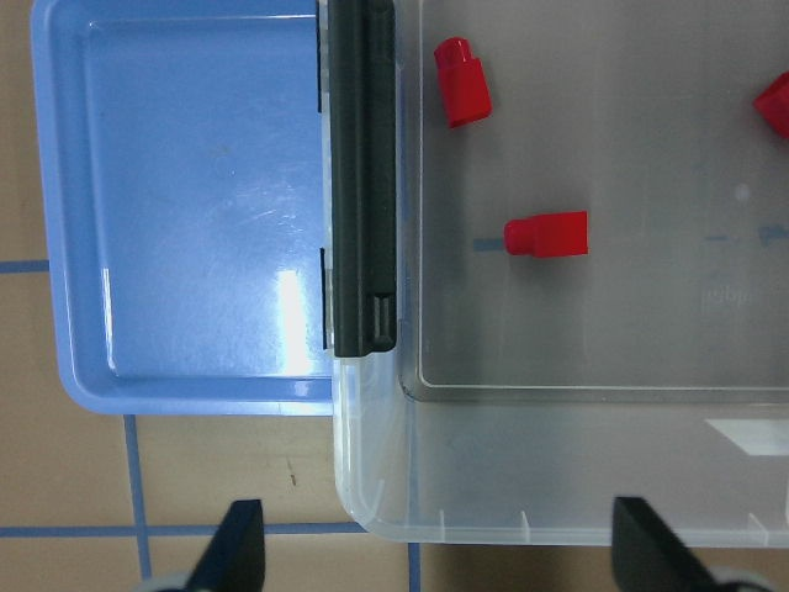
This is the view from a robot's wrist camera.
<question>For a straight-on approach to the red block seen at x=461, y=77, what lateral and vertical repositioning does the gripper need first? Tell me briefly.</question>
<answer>33 millimetres right and 187 millimetres up, then it's aligned.</answer>
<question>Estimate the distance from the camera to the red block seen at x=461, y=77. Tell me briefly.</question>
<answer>It's about 403 millimetres away.</answer>
